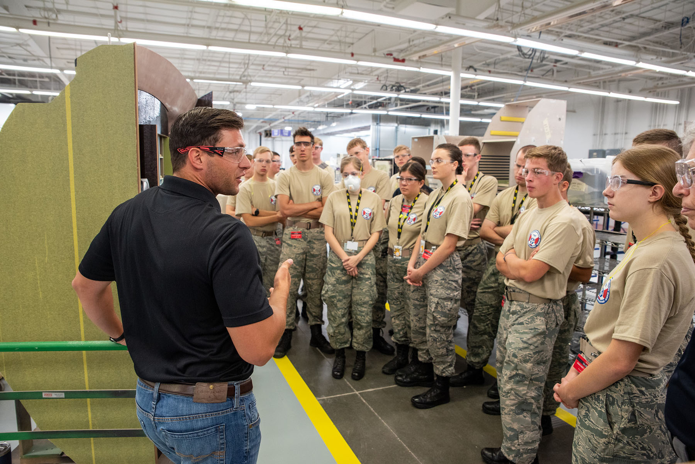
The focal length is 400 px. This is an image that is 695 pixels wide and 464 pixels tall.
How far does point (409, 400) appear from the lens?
3148mm

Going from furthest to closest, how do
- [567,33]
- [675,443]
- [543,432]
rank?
[567,33]
[543,432]
[675,443]

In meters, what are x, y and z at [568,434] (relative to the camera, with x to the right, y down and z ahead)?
(1.50, 1.38, 2.76)

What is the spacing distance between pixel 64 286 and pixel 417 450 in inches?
86.9

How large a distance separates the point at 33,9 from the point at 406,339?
10.7 metres

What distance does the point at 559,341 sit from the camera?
2.61 m

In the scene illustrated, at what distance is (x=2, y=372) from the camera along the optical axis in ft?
6.40

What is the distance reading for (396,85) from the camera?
14180 millimetres

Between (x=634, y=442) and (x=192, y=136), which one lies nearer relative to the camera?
(x=192, y=136)

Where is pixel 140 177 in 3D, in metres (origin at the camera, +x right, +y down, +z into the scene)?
(-1.01, -0.27, 1.98)

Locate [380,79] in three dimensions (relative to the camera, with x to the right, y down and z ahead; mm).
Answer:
(1199, -5599, 14883)

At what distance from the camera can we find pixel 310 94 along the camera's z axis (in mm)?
17859

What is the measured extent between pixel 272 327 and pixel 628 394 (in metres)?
1.32

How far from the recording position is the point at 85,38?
22.8ft

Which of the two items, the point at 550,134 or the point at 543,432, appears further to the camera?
the point at 550,134

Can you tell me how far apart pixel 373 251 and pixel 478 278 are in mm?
1028

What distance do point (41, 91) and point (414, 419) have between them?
14.8 meters

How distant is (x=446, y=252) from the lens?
294cm

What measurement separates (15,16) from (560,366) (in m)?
9.27

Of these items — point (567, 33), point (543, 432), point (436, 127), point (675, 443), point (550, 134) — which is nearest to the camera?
point (675, 443)

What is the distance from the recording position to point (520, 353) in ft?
7.18

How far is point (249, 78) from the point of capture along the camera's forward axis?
47.1 ft
